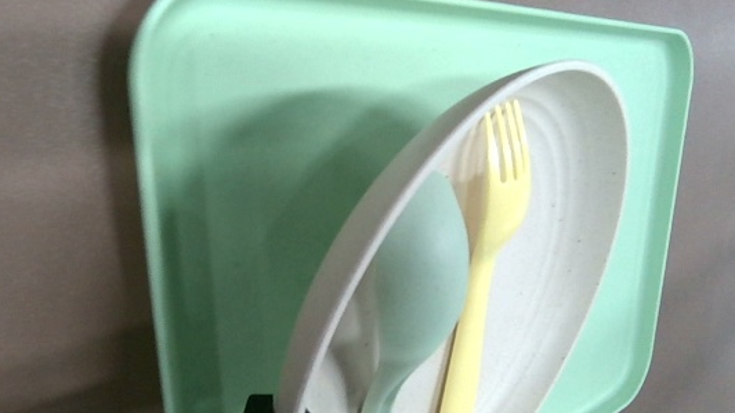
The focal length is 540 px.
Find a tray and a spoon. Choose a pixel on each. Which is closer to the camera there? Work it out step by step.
Tray: pixel (282, 84), depth ≈ 18.3 cm
Spoon: pixel (420, 261), depth ≈ 16.1 cm
Depths: 16.1 < 18.3
Closer: spoon
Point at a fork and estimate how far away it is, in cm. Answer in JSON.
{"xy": [507, 170], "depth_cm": 18.6}
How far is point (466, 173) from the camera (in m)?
0.18
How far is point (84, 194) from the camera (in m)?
0.15
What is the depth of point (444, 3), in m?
0.21
